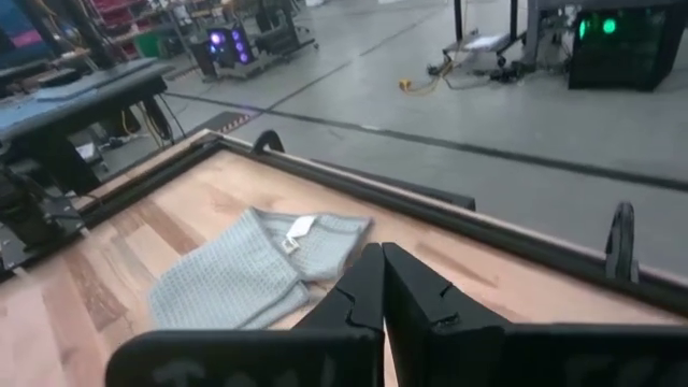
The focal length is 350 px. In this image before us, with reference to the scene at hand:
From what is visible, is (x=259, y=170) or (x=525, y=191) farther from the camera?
(x=525, y=191)

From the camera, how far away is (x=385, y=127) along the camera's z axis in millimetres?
2624

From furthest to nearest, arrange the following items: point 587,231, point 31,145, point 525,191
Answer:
point 525,191, point 587,231, point 31,145

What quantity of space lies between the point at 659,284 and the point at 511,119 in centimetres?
218.8

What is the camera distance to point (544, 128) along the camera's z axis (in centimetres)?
207.0

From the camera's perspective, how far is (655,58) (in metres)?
1.996

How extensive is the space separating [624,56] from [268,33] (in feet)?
12.960

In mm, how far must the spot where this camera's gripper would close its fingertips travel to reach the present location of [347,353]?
75

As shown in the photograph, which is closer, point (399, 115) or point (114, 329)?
point (114, 329)

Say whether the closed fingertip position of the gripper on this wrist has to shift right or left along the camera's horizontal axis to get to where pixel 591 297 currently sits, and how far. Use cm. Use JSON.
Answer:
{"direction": "right", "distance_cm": 21.7}

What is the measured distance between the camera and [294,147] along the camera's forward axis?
2.747m

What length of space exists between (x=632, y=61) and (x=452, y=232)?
2.450 metres

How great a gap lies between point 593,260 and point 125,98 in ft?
3.738

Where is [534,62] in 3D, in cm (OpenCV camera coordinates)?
(150.7, -105.5, 274.3)

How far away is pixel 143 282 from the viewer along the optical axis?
1.613 feet

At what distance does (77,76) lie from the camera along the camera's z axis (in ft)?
3.920

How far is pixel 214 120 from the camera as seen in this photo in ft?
11.844

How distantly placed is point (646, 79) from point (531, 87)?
25.33 inches

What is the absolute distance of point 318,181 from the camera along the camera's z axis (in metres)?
0.584

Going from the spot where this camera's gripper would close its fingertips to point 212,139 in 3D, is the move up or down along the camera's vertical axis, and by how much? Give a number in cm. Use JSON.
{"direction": "up", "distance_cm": 15.2}

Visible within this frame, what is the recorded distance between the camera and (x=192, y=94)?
4768mm

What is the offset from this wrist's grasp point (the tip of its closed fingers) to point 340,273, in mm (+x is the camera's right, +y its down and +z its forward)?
(-16, 71, 295)

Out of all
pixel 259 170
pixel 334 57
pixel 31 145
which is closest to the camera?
pixel 259 170

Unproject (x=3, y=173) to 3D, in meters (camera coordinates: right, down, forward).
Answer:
(-0.528, -0.035, 0.535)

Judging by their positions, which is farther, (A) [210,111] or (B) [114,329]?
(A) [210,111]

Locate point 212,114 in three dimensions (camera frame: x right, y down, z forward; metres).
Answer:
(-1.471, -0.904, 3.862)

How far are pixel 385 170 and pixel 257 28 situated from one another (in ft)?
12.084
